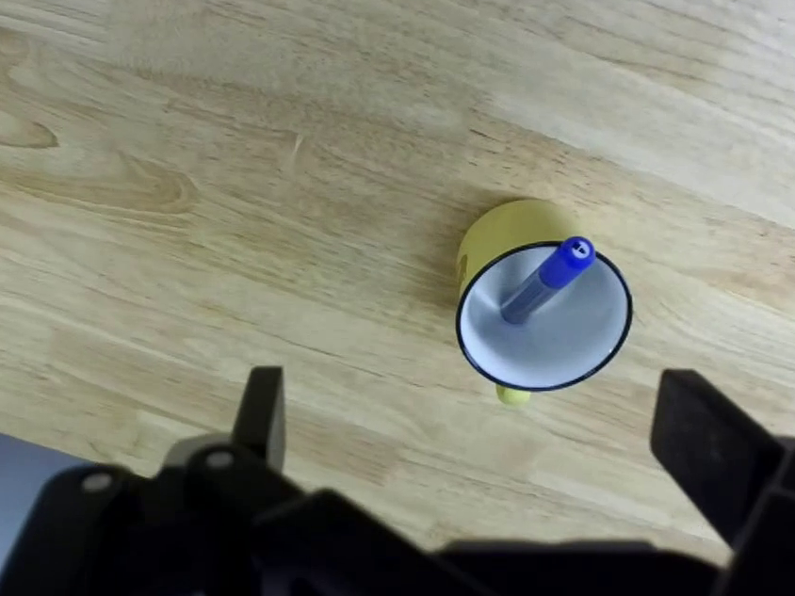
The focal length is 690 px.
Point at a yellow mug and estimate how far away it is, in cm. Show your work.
Pixel: (535, 356)
Opposite edges: (470, 229), (592, 373)
Size in the image = sqrt((592 - 470)^2 + (373 - 229)^2) = 189 px
Actual size: about 11.3 cm
Distance = focal length * actual size / size in the image = 690 * 11.3 / 189 = 41.3 cm
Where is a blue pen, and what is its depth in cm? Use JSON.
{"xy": [573, 257], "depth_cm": 34.2}
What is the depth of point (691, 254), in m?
0.452
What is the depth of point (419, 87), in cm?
41.5
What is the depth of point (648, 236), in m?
0.448
